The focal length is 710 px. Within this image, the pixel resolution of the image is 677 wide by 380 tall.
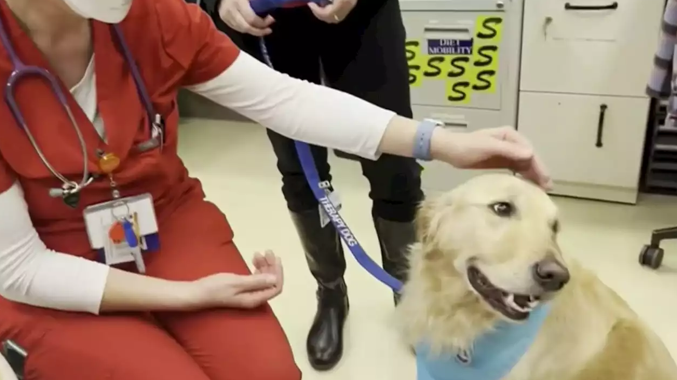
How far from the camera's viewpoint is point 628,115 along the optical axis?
2264 millimetres

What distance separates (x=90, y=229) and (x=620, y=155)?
5.92 feet

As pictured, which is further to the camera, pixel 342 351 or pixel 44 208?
pixel 342 351

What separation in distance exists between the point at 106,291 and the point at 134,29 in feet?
1.38

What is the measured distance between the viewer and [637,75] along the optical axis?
2.20 meters

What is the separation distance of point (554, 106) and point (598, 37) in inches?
10.2

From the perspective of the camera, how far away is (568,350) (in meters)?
1.22

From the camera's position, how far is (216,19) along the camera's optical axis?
153 centimetres

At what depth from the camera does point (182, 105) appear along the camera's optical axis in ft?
11.6

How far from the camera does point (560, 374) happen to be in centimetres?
122

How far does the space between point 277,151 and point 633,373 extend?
88 cm

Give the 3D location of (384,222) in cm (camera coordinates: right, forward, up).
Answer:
(11, 169, -8)

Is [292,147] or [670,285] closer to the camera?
[292,147]

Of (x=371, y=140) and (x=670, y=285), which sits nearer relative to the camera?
(x=371, y=140)

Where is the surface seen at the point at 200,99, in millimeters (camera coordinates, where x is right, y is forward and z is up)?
(-679, 3473, 442)

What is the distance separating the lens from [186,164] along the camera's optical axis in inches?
119

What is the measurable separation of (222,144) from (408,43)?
1148mm

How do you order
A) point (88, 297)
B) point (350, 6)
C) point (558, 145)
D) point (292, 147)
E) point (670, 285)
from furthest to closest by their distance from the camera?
point (558, 145)
point (670, 285)
point (292, 147)
point (350, 6)
point (88, 297)

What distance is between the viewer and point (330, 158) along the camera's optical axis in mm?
2947

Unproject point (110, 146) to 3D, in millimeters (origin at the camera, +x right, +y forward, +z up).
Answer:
(-354, 1101, 67)

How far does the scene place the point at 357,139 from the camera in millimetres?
1224

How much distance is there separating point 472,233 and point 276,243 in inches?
46.8

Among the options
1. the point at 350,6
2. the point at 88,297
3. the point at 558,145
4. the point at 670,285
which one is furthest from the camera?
the point at 558,145
